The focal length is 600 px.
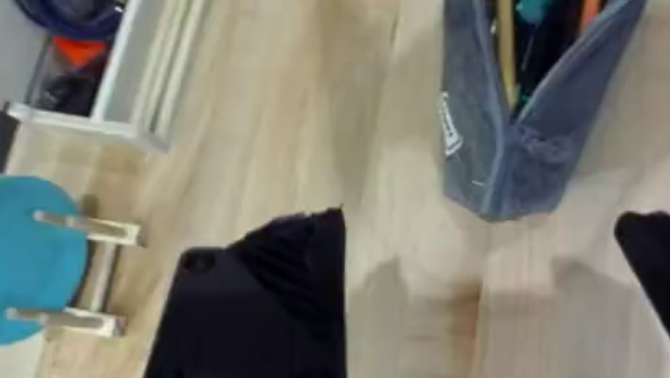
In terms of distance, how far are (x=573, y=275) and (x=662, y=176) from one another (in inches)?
3.39

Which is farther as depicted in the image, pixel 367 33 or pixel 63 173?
pixel 63 173

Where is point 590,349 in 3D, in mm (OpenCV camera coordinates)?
(158, 99, 368)

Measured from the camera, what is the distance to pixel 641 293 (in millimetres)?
368

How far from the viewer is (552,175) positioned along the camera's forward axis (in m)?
0.36

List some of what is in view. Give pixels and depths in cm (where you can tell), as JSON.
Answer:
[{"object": "white wire tray", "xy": [40, 18]}, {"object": "pens", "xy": [504, 0], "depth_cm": 39.2}]

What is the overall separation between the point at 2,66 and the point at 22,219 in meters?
0.12

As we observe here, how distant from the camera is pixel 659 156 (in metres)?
0.39

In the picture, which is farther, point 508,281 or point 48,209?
point 48,209

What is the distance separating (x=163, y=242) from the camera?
0.46 meters

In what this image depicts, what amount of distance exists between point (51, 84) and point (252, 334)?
414 mm

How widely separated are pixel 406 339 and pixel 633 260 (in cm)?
22.9

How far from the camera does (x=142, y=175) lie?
0.48m

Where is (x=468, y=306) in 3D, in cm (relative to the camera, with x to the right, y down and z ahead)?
(8.8, 7.7, 39.3)

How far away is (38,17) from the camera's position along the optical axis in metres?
0.46

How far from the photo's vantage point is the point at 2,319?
40.5 cm

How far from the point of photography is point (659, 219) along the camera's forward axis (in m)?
0.18

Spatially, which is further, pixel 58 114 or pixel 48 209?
pixel 58 114
